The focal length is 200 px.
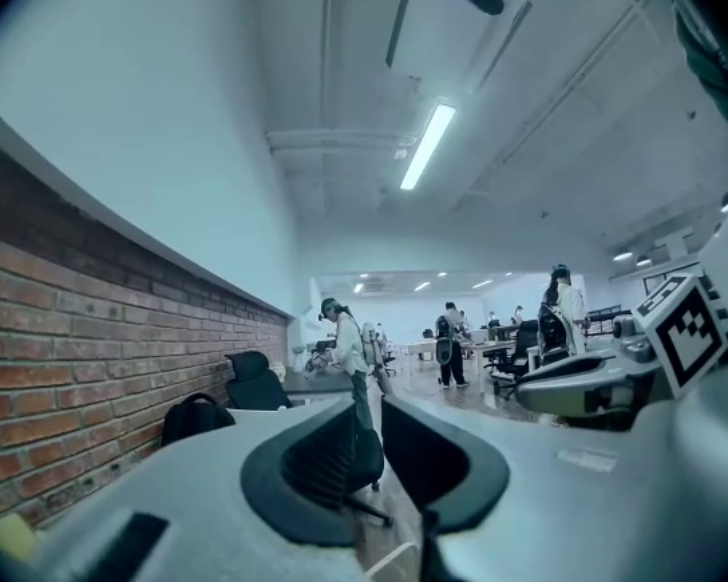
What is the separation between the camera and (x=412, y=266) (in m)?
3.339

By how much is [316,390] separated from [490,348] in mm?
2826

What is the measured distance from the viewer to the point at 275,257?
1.829 meters

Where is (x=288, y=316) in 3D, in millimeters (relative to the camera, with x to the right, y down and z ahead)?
(-1003, 335, 2565)

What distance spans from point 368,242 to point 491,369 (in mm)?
3477

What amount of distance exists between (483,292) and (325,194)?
461.9cm

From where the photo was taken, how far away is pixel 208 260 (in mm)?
746

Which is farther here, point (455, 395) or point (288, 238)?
point (455, 395)

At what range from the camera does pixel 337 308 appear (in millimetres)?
2149

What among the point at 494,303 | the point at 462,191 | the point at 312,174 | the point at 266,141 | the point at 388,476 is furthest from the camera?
the point at 494,303

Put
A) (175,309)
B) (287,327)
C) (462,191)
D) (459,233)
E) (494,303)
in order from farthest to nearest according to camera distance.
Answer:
(494,303) → (459,233) → (462,191) → (287,327) → (175,309)

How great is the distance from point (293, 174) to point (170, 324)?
2255 millimetres

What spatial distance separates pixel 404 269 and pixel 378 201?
1.209 metres

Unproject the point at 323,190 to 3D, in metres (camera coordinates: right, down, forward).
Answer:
(-0.555, -1.390, 2.606)

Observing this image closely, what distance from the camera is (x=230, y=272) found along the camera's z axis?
3.158 ft

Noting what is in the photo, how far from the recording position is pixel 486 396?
2481mm

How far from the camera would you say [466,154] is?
2.266 m

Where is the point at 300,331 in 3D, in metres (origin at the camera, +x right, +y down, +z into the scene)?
(-0.901, 0.568, 2.749)

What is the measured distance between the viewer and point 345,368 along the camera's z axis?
1.853 metres

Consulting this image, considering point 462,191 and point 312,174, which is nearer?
point 312,174

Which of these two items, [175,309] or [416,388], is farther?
[416,388]

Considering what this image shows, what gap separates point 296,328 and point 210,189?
2.267m

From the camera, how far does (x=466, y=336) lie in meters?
3.346
